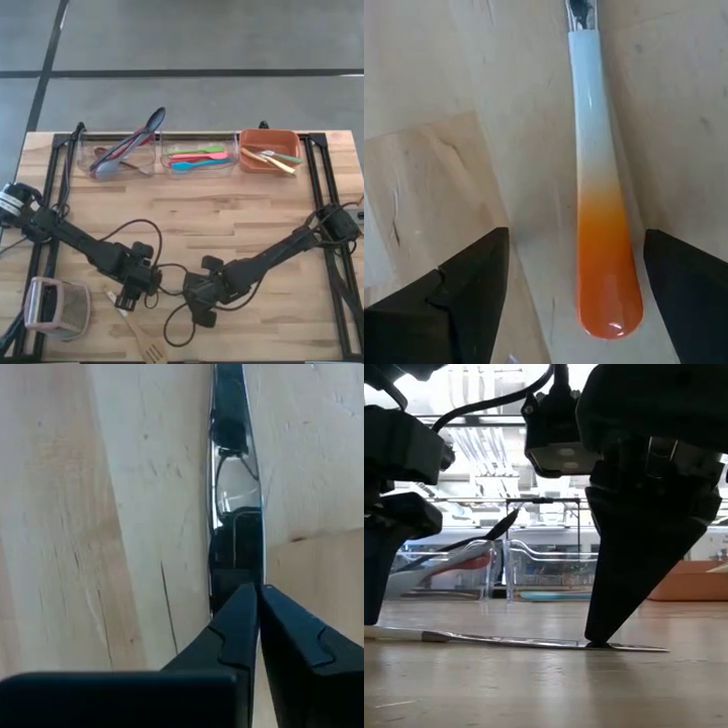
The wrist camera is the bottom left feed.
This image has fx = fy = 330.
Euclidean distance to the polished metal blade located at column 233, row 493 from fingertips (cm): 4.3
